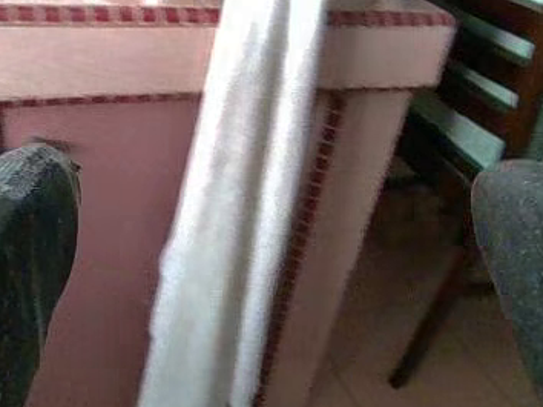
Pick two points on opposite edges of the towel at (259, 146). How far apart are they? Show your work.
True size ≈ 10.3 cm
Endpoints: (195, 138), (303, 153)
Size in the image = √((303 − 195)² + (153 − 138)²) = 109 px
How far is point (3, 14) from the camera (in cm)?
48.2
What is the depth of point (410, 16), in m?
0.642
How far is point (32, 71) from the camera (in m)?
0.507
